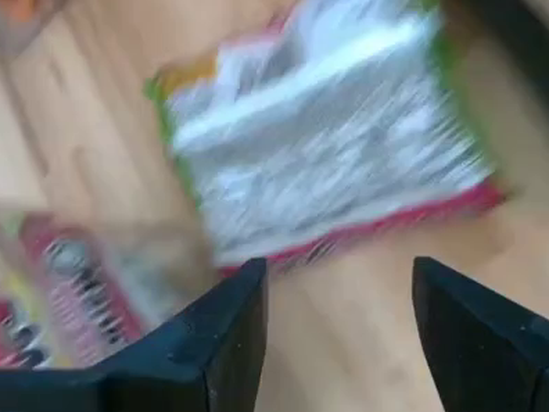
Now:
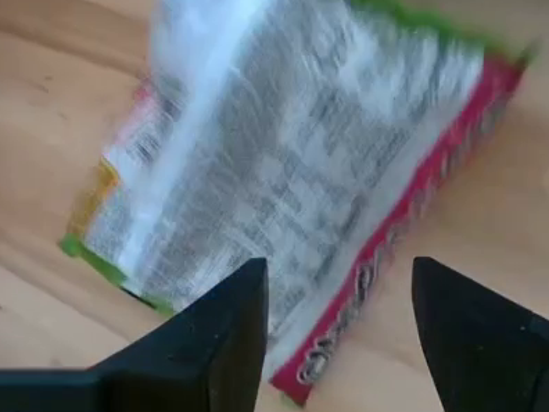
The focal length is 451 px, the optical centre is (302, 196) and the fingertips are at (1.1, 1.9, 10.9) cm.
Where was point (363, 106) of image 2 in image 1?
[397, 154]
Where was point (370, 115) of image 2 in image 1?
[395, 162]
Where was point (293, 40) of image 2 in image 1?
[386, 83]
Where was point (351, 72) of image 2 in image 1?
[403, 130]
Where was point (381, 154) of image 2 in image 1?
[384, 187]
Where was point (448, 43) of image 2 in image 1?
[472, 153]
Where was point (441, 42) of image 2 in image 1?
[471, 148]
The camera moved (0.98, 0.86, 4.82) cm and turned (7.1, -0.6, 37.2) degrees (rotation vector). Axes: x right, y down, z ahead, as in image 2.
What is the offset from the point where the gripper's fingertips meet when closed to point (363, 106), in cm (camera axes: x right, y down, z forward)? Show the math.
Same point in image 1: (397, 154)
Lens distortion: small
With the camera's turn undone = (397, 154) rotated by (-7.1, 0.6, -37.2) degrees = (374, 156)
Shift in y = 156 − 106 = 50 px
Pixels from centre = 156 − 196 = -40 px
Depth = (focal length × move down − pixels from centre × move ahead) ÷ shift = (451 × 0.86 − (-40) × 4.82) ÷ 50 = (387.86 − (-192.8)) ÷ 50 = 580.66 ÷ 50 = 11.6 cm
Right of the camera = (x − centre x) × depth ÷ focal length = (363 − 302) × 11.6 ÷ 451 = 1.6 cm
Down from the camera = (y − centre y) × depth ÷ focal length = (106 − 196) × 11.6 ÷ 451 = -2.3 cm
Offset = (right, down, depth) − fingertips = (1.6, -2.3, 11.6) − (1.1, 1.9, 10.9) = (0.5, -4.2, 0.7) cm
Between the fingers? no
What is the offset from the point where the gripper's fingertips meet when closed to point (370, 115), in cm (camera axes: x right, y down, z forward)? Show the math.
Same point in image 1: (395, 162)
Lens distortion: small
With the camera's turn undone = (395, 162) rotated by (-7.1, 0.6, -37.2) degrees = (377, 164)
Shift in y = 164 − 115 = 49 px
Pixels from centre = 164 − 196 = -32 px
Depth = (focal length × move down − pixels from centre × move ahead) ÷ shift = (451 × 0.86 − (-32) × 4.82) ÷ 49 = (387.86 − (-154.24)) ÷ 49 = 542.1 ÷ 49 = 11.1 cm
Right of the camera = (x − centre x) × depth ÷ focal length = (370 − 302) × 11.1 ÷ 451 = 1.7 cm
Down from the camera = (y − centre y) × depth ÷ focal length = (115 − 196) × 11.1 ÷ 451 = -2.0 cm
Offset = (right, down, depth) − fingertips = (1.7, -2.0, 11.1) − (1.1, 1.9, 10.9) = (0.6, -3.9, 0.2) cm
Between the fingers? no
